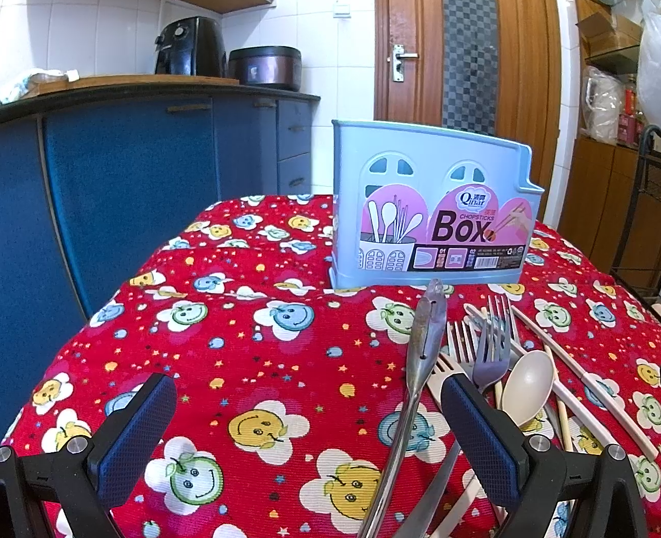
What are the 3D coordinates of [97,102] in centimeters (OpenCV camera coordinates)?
(-38.1, -28.6, 36.9)

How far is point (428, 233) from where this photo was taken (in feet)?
0.768

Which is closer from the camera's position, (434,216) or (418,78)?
(434,216)

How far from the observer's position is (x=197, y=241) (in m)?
0.362

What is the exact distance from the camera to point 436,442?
0.133m

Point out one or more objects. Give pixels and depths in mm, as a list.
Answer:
- beige spoon (526, 386): 145 mm
- light blue utensil box (433, 204): 224 mm
- metal knife (413, 379): 161 mm
- red smiley-print tablecloth (241, 343): 191 mm

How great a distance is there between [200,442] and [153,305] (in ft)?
0.439

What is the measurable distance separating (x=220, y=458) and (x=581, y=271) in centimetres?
43.1

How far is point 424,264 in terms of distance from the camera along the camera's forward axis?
0.248m

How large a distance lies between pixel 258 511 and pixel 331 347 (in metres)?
0.111

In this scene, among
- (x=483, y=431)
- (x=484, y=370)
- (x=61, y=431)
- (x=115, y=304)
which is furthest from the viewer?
(x=115, y=304)

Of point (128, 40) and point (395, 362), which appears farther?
point (128, 40)

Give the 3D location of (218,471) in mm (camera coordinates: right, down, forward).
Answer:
(-49, 90, 114)

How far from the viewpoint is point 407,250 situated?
241mm

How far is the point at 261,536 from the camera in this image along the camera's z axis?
9.0 centimetres

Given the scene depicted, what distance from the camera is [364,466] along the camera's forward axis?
4.80 inches

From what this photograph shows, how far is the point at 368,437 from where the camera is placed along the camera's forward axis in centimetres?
13.8

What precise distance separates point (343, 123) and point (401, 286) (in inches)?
5.12
